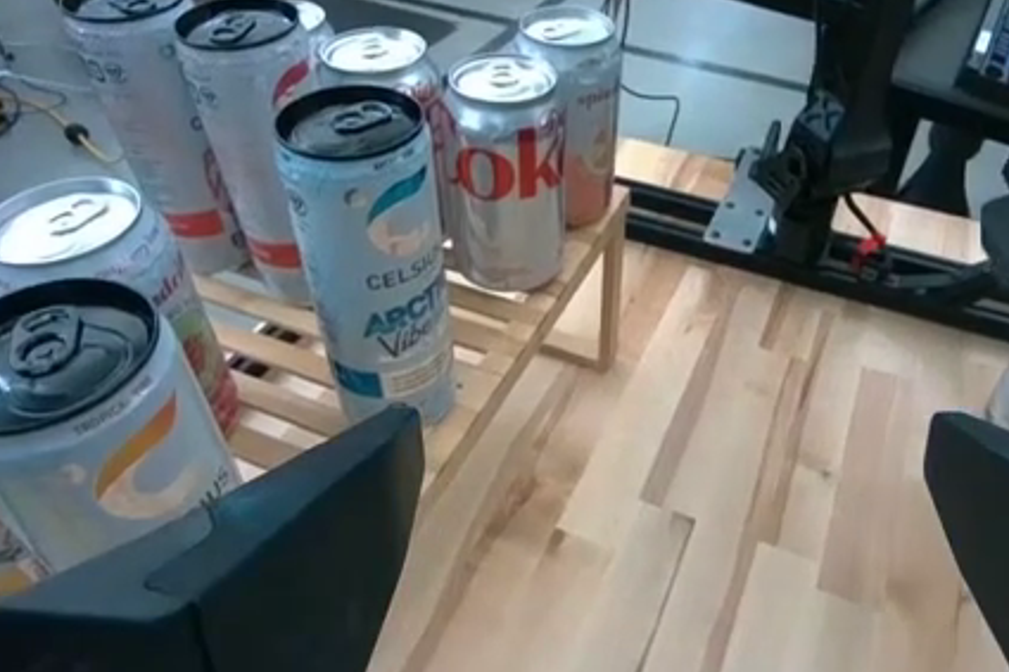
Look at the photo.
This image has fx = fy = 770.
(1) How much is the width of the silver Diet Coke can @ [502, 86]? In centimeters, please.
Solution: 5.4
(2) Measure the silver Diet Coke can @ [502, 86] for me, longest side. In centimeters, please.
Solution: 12.7
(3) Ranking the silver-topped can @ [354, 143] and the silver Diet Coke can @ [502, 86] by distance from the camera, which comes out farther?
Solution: silver Diet Coke can
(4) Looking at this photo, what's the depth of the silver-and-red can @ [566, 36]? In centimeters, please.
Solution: 42.6
